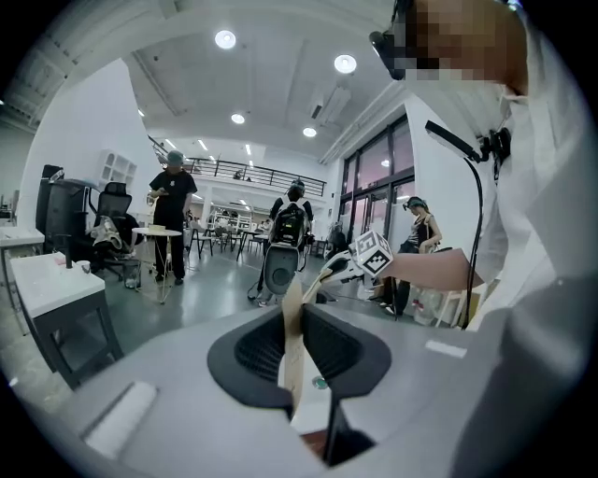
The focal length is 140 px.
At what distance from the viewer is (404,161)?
275.7cm

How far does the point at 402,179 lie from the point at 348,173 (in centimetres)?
297.9

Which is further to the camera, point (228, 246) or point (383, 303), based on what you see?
point (228, 246)

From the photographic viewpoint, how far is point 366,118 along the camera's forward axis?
3294 millimetres

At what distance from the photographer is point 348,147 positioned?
4.618 metres

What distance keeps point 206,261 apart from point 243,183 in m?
3.972

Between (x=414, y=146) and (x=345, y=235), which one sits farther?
(x=345, y=235)

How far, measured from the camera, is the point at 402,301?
1625mm

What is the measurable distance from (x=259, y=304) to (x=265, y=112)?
20.465ft

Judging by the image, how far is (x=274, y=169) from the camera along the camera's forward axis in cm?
608.0

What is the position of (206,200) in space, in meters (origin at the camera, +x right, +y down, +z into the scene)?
(-3.672, -1.544, 5.247)

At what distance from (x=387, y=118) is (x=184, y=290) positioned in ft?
18.840

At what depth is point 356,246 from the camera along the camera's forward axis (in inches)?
14.54

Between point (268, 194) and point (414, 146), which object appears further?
point (268, 194)

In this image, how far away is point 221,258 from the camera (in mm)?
3127

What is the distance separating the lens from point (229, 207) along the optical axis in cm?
603.8

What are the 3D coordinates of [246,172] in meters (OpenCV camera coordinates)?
(-2.294, -3.066, 6.116)

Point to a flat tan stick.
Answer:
(291, 344)
